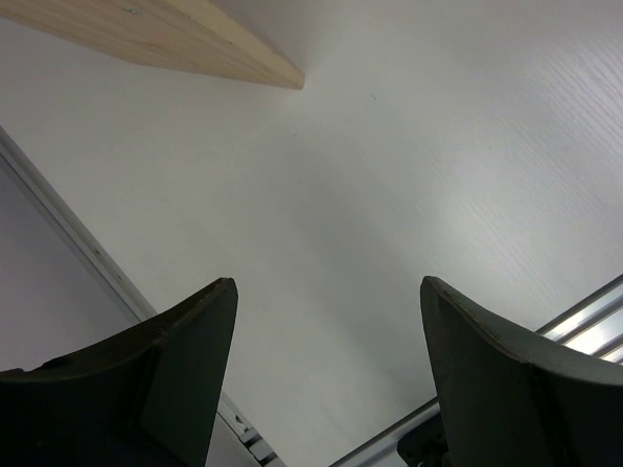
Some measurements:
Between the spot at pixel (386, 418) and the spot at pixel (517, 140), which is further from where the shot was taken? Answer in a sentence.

Of the spot at pixel (517, 140) and the spot at pixel (386, 418), the more distant from the viewpoint is the spot at pixel (386, 418).

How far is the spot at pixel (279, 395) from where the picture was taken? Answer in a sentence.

The photo places the spot at pixel (279, 395) at a depth of 46.9 cm.

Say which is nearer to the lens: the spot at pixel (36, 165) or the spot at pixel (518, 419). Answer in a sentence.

The spot at pixel (36, 165) and the spot at pixel (518, 419) differ in depth, and the closer of them is the spot at pixel (518, 419).

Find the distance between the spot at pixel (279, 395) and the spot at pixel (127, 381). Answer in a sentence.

The distance separating the spot at pixel (279, 395) and the spot at pixel (127, 381) is roughly 42.9 cm.

